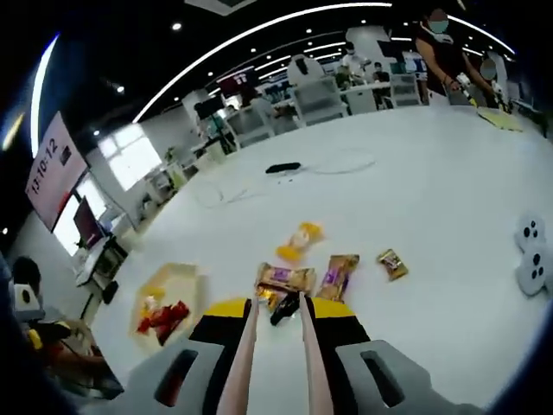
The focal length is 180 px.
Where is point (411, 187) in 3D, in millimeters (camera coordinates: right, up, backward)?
(247, 51, -275)

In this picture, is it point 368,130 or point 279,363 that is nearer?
point 279,363

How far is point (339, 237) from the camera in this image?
26.6cm

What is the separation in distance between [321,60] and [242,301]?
19.898 feet

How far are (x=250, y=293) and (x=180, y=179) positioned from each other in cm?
400.8

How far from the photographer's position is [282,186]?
46.1cm

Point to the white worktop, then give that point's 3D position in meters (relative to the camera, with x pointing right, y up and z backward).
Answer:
[432,207], at (0.248, 0.011, -0.220)

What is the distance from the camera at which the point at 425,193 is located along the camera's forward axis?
0.248 m

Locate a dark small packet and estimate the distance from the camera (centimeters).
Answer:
(284, 308), 20.2 centimeters

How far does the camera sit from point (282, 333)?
18.4cm

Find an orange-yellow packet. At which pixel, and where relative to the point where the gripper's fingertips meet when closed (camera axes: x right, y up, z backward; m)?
(299,239), offset (0.018, 0.017, -0.144)

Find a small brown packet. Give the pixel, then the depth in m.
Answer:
(392, 263), 0.190 m

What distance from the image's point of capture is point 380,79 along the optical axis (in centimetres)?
253.4

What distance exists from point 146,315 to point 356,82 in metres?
4.010

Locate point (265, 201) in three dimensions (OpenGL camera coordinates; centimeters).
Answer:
(-3.3, 3.0, -43.4)

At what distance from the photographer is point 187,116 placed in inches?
202.99

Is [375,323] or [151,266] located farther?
[151,266]

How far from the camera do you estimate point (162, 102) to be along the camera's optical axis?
3988 mm

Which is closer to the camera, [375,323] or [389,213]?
[375,323]

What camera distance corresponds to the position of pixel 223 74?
449.5 centimetres

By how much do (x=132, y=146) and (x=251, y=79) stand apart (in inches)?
153.30
